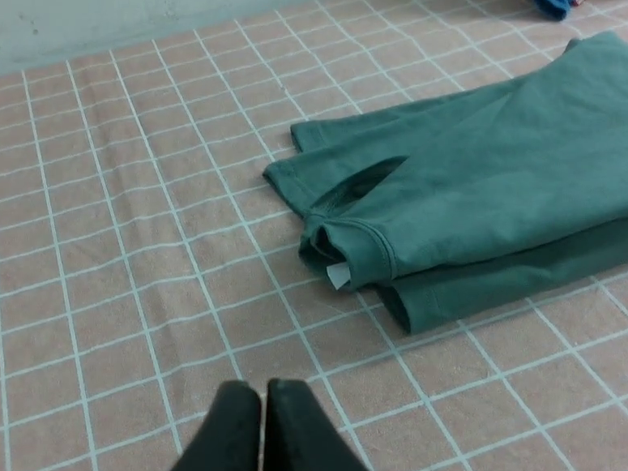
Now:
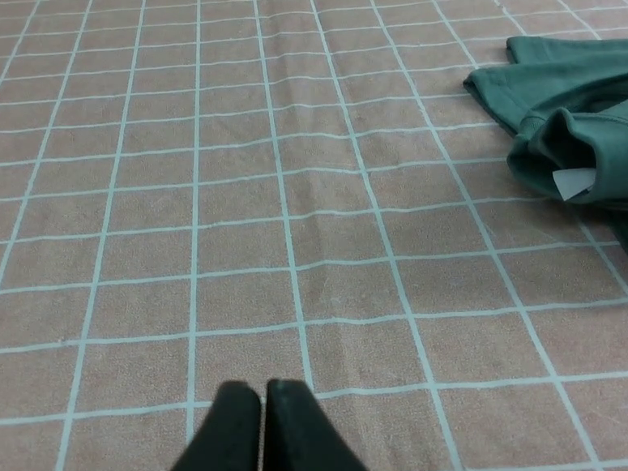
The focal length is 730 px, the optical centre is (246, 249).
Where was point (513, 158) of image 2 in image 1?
[301, 252]
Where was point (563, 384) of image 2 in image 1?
[354, 430]
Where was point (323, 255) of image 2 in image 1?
[180, 360]
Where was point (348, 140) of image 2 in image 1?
[182, 246]
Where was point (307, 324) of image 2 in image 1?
[177, 423]
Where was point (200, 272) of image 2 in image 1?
[89, 396]
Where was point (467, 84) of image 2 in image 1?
[265, 176]
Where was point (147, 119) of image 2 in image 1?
[14, 255]
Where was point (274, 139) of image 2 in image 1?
[124, 257]
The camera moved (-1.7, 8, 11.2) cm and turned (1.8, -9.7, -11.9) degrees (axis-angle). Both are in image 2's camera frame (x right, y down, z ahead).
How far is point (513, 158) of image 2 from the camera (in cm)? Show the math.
In image 1: (301, 252)
Lens distortion: small
Corrected for the turn = (301, 252) rotated by (-1.8, 9.7, 11.9) degrees = (423, 300)
Shift in y = 300 - 158 = 142 px
Pixels from centre = 300 - 249 = 51 px
Depth = (focal length * move down - pixels from centre * move ahead) / shift = (730 * 8 - 51 * 11.2) / 142 = (5840 - 571.2) / 142 = 5268.8 / 142 = 37.1 cm
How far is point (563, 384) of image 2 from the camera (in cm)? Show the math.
In image 1: (354, 430)
Lens distortion: small
Corrected for the turn = (354, 430) rotated by (-1.8, 9.7, 11.9) degrees = (441, 494)
Shift in x = 441 - 563 = -122 px
Pixels from centre = 441 - 246 = 195 px
Depth = (focal length * move right - pixels from centre * move ahead) / shift = (730 * (-1.7) - 195 * 11.2) / (-122) = (-1241 - 2184) / (-122) = -3425 / (-122) = 28.1 cm
